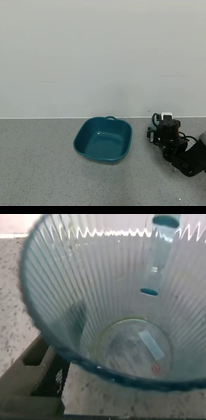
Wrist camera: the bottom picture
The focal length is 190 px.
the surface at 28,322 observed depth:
17.2 cm
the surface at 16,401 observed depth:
6.6 cm
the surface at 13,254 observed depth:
21.3 cm
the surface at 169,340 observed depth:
15.3 cm
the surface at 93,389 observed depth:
13.9 cm
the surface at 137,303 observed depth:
16.2 cm
